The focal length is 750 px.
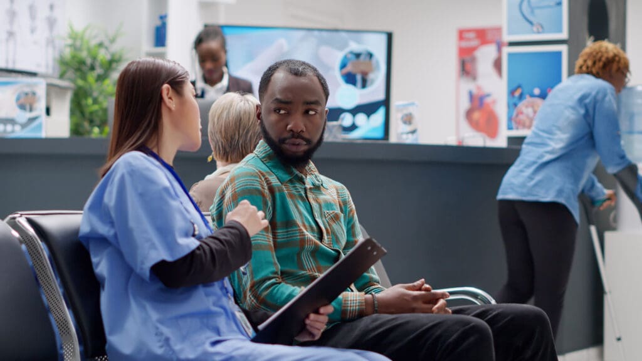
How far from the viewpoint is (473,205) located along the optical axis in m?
3.38

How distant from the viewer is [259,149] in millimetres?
1565

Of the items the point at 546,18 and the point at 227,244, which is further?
the point at 546,18

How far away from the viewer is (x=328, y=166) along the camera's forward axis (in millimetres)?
3062

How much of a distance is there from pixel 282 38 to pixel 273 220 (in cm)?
323

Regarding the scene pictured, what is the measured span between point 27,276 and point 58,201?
194cm

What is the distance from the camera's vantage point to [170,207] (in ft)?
4.11

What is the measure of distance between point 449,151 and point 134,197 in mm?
2194

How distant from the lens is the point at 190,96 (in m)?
1.45

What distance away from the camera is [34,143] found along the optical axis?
316 cm

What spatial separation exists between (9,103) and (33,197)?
703 millimetres

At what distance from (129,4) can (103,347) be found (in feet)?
19.6

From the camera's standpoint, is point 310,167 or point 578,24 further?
point 578,24

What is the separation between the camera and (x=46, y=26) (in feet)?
20.2

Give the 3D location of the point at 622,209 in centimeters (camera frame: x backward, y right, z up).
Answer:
(-385, 155, -15)

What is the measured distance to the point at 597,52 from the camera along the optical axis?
10.7ft

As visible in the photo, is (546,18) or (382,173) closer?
(382,173)

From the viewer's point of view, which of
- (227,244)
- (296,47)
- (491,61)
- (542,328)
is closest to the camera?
(227,244)

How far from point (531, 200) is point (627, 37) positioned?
4.82 metres

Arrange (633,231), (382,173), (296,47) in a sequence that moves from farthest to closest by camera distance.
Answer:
1. (296,47)
2. (633,231)
3. (382,173)

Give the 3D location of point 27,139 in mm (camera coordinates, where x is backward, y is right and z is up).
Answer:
(-3164, -1241, 174)

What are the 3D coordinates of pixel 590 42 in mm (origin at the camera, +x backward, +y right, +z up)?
(-3992, 1439, 739)

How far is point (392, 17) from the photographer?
8648mm
